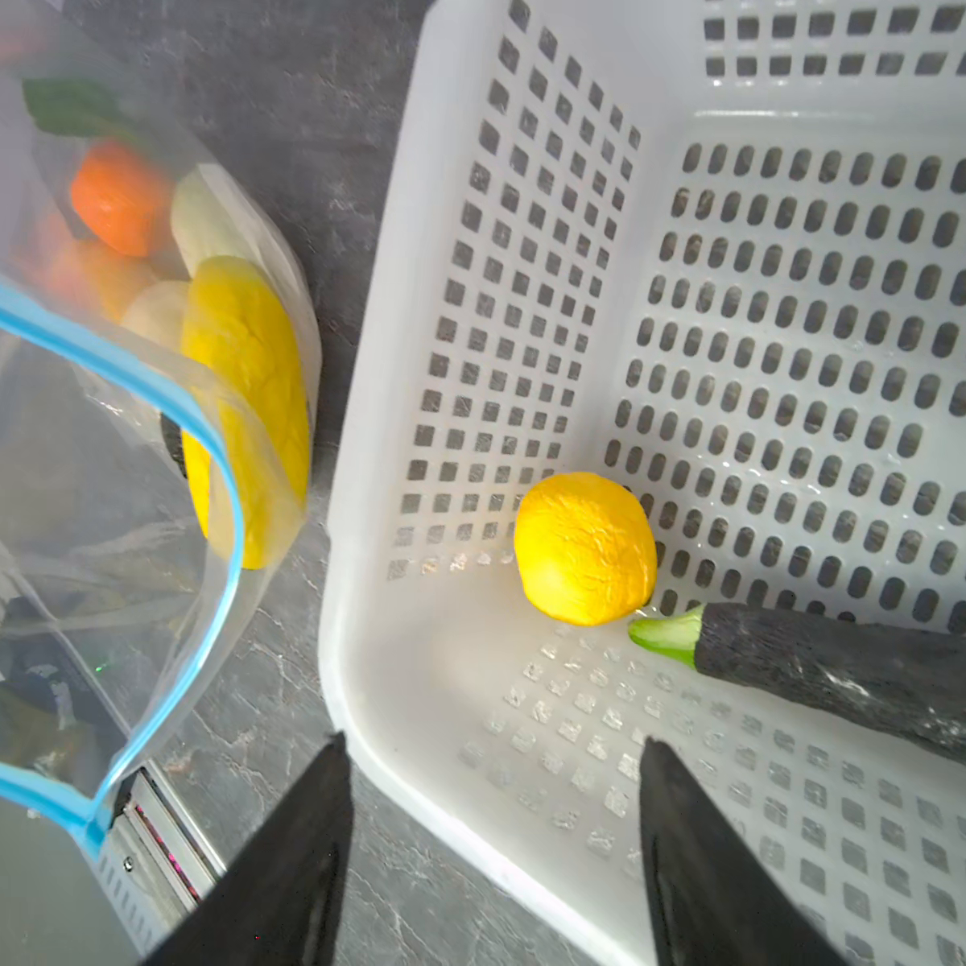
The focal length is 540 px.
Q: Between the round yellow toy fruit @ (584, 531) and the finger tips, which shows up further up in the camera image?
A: The round yellow toy fruit @ (584, 531).
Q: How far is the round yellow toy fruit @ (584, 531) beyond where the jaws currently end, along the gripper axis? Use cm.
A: About 9.5 centimeters.
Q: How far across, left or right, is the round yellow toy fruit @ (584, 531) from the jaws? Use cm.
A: Right: 3.3 centimeters.
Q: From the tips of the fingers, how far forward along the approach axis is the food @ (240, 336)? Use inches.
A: About 6.2 inches.
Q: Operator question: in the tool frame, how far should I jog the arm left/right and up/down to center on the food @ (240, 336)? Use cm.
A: Left: 10.0 centimeters, then up: 3.2 centimeters.
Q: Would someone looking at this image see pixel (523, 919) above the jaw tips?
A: No.
